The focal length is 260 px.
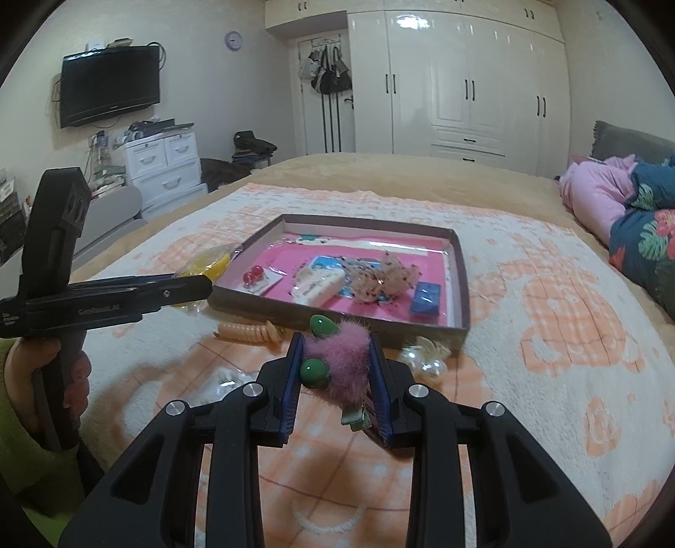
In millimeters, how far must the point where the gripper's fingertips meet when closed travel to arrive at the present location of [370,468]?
96

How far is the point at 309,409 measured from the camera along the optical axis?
0.185m

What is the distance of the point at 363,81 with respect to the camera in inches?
81.78

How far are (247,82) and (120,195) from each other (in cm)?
195.3

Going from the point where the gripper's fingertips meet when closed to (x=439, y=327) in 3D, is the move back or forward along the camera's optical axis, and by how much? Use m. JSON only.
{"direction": "forward", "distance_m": 0.079}

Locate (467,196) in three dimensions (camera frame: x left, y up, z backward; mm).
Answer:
(-400, 245, -685)

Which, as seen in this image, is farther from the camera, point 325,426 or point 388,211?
point 388,211

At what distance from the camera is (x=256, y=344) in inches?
9.79

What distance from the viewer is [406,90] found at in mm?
2005

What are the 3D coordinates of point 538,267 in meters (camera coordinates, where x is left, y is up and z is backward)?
(-0.335, 0.017, -0.331)

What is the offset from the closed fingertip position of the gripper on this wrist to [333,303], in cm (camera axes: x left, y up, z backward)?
(0.2, 0.7, -17.0)

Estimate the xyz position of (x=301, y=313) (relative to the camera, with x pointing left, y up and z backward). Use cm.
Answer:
(3.2, -3.5, -24.9)

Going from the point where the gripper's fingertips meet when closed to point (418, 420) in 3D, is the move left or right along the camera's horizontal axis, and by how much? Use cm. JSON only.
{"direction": "right", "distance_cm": 2.4}

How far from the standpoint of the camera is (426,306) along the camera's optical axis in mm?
252

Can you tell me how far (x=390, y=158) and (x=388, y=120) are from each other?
127.3 centimetres

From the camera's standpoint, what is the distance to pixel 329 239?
43.9 cm

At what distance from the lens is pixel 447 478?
0.138ft

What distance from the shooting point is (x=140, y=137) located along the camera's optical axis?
1.067 m

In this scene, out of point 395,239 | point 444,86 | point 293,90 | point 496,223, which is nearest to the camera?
point 395,239

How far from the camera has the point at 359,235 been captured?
43.1 centimetres

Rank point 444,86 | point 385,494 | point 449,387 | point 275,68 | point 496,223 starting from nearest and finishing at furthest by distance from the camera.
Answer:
1. point 385,494
2. point 449,387
3. point 496,223
4. point 444,86
5. point 275,68

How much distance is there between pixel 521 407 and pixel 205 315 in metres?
0.351

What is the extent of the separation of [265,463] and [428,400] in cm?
14.0

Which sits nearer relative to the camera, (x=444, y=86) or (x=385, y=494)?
(x=385, y=494)

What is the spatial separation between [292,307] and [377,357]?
0.525 feet

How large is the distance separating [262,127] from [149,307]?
2995 millimetres

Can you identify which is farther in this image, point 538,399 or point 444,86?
point 444,86
